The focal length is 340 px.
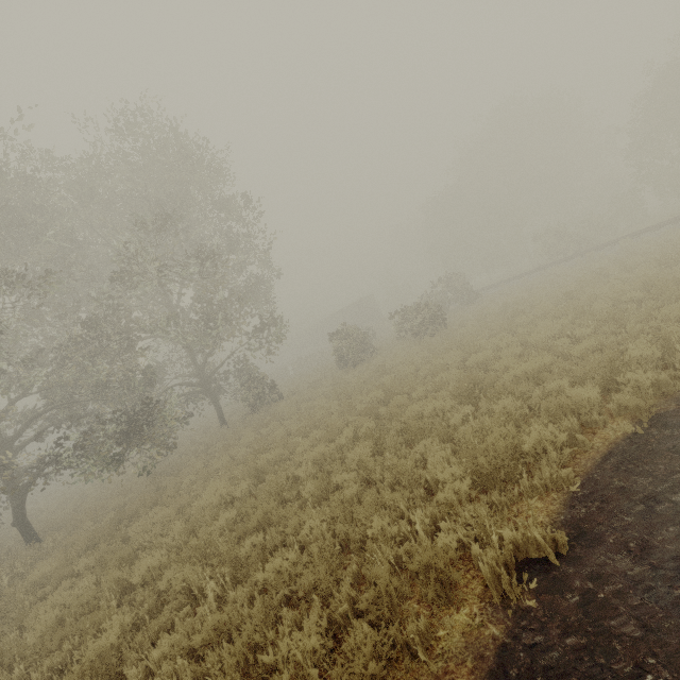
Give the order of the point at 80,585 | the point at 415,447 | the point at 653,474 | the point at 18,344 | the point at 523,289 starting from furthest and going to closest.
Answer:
the point at 523,289
the point at 18,344
the point at 80,585
the point at 415,447
the point at 653,474

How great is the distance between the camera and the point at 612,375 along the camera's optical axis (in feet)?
20.6

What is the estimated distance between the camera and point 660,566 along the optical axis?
3166 mm

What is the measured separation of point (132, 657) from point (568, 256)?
103ft

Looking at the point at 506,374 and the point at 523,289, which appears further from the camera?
the point at 523,289

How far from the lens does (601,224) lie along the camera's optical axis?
28844mm

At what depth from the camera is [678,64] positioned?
24.9m

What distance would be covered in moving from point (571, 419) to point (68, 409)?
18.3 meters

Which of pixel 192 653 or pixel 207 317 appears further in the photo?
pixel 207 317

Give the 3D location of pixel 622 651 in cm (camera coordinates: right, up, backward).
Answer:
(223, -246, -269)

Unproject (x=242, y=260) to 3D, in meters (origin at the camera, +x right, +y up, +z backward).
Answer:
(-5.59, 4.55, -19.56)

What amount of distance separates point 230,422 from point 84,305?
401 inches

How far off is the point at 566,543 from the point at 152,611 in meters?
6.41

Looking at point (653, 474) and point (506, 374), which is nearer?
point (653, 474)

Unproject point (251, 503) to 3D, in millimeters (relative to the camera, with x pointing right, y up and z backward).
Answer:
(-1902, -3496, -7289)

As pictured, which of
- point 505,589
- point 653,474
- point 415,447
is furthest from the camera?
point 415,447

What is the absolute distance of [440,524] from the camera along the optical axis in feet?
14.8

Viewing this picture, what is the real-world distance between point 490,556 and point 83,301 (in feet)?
70.1

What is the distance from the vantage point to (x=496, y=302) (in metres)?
22.3

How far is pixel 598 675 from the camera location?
262cm

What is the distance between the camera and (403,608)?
387cm

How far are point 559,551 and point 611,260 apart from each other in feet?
62.6
